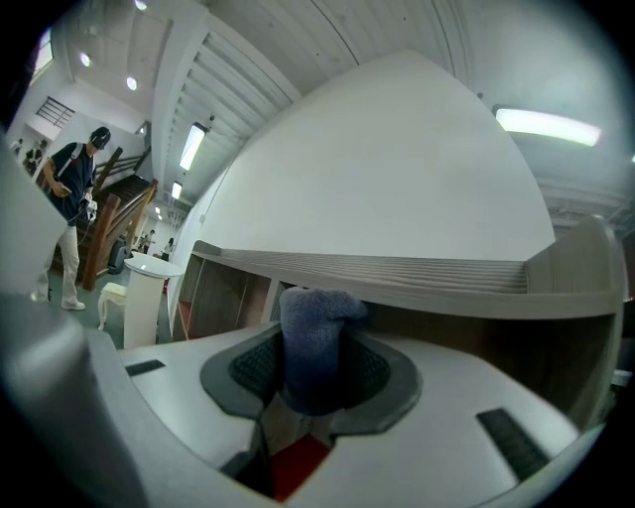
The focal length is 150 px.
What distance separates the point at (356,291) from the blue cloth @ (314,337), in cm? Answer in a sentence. The point at (356,291) and the blue cloth @ (314,337) are 3.6 centimetres apart.
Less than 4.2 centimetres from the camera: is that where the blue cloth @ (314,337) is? nope
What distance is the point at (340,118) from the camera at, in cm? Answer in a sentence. From the viewpoint of this photo, the point at (340,118) is 45.2 centimetres away.
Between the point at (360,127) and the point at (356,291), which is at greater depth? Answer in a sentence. Given the point at (360,127) and the point at (356,291), the farther one from the lens is the point at (360,127).
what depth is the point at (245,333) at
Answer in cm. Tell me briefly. The point at (245,333) sits 7.1 centimetres from the camera.
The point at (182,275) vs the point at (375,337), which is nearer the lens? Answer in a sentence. Of the point at (182,275) and the point at (375,337), the shallower in depth is the point at (375,337).
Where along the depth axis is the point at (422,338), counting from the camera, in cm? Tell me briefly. The depth of the point at (422,338) is 14.8 centimetres.
